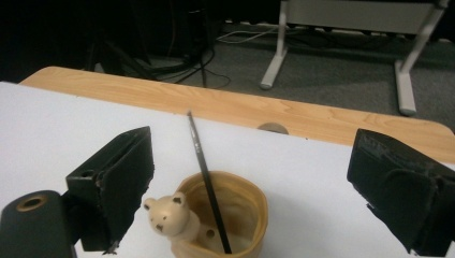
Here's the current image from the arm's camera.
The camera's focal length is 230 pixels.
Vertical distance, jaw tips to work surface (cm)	16
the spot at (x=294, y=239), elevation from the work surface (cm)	0
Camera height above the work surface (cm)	24
